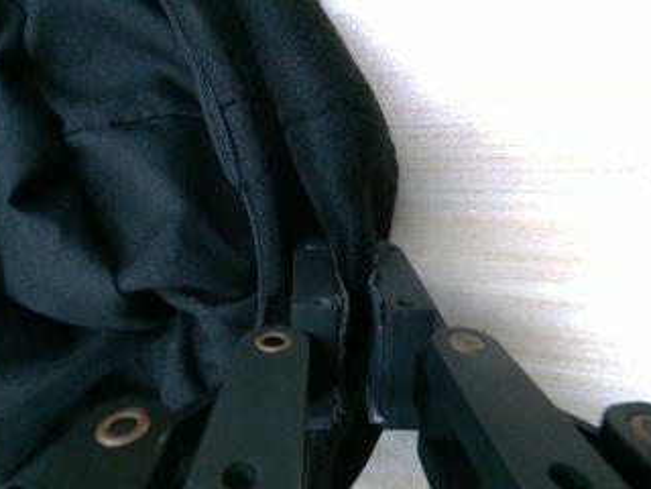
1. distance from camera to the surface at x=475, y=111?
11.8 centimeters
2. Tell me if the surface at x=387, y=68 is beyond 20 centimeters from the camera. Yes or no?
no
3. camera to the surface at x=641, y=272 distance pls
11.1 centimeters
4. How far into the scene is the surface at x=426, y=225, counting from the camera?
12.8 centimeters
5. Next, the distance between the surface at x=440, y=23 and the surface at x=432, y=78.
1.4 centimeters
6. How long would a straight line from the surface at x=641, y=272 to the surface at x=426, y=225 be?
5.3 centimeters
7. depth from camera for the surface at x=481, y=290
12.6 centimeters
